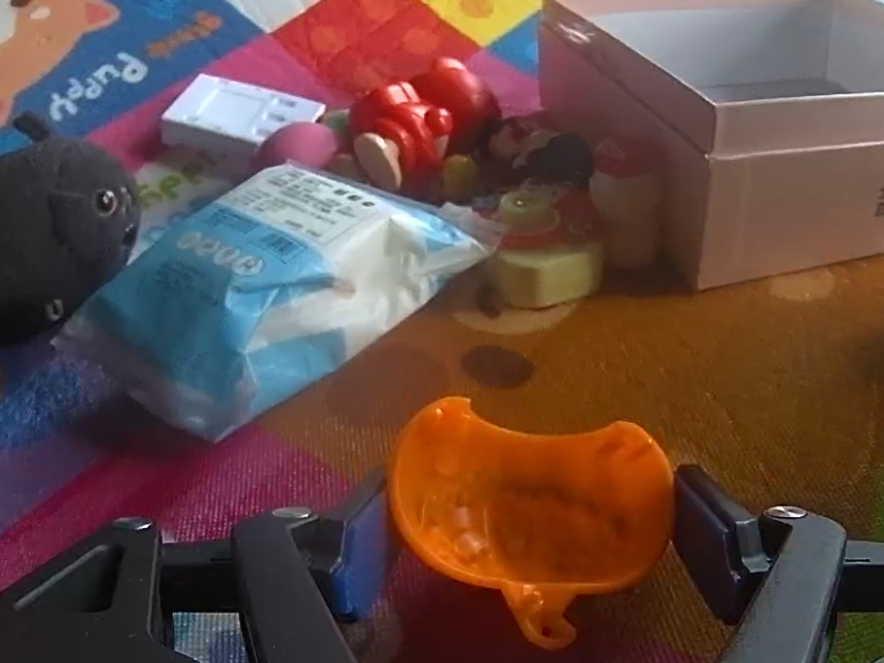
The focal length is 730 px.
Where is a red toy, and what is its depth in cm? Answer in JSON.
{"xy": [399, 133], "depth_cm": 28.8}
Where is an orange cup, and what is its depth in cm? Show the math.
Pixel: (550, 519)
Edges: (420, 411), (642, 577)
Span in the image = √((642 − 420)² + (577 − 411)²) = 277 px
Actual span ≈ 5.2 cm
Depth = focal length × actual span ÷ span in the image = 730 × 5.2 ÷ 277 = 13.7 cm
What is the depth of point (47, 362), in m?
0.228
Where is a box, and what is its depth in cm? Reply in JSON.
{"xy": [815, 124], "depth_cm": 22.6}
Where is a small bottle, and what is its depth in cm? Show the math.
Pixel: (626, 186)
Edges: (625, 142), (625, 268)
Span in the image = 268 − 142 = 126 px
Actual span ≈ 4.5 cm
Depth = focal length × actual span ÷ span in the image = 730 × 4.5 ÷ 126 = 26.1 cm
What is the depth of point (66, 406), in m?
0.209
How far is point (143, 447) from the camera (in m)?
0.194
